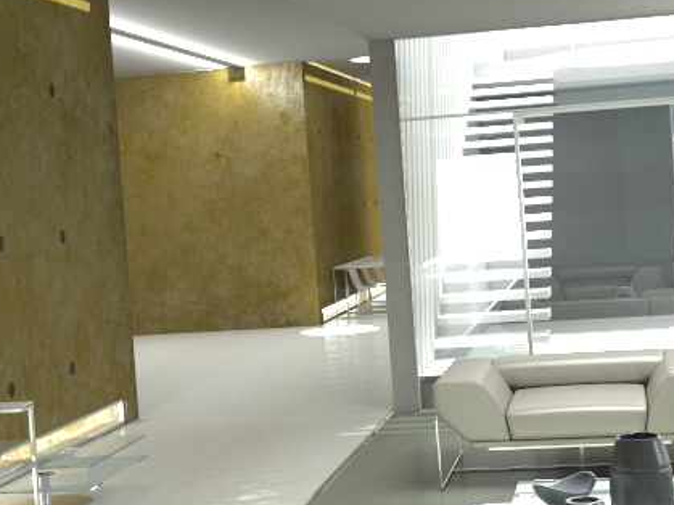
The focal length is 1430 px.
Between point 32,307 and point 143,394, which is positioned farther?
point 143,394

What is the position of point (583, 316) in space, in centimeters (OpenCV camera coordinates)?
(174, 45, 1007)

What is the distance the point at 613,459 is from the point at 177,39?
9494 millimetres

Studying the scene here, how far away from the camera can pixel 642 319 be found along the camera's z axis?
32.8 feet

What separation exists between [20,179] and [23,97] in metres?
0.55

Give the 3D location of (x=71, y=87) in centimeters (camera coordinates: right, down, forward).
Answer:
(-187, -116, 1005)

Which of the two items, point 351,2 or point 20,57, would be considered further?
point 20,57

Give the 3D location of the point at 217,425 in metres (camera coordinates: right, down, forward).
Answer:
(-0.86, 1.25, 10.38)

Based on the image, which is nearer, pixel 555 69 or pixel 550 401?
pixel 550 401

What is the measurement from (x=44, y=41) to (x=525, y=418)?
4319mm

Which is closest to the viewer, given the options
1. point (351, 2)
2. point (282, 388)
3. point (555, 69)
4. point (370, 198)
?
point (351, 2)

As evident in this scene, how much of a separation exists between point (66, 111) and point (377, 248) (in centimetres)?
1273

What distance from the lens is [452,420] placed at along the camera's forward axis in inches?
297

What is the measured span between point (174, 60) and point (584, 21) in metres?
7.50

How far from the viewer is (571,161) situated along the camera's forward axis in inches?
395

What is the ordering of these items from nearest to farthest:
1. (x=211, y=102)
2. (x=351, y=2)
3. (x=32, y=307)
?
1. (x=351, y=2)
2. (x=32, y=307)
3. (x=211, y=102)

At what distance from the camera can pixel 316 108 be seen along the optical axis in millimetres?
18388

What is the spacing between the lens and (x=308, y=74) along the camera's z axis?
18.0 meters

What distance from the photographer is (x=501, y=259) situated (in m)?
10.2

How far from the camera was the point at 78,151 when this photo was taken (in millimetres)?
10100

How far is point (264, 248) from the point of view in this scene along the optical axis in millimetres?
17883

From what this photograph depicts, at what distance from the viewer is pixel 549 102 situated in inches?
397

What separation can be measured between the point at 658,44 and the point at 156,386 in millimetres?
5558
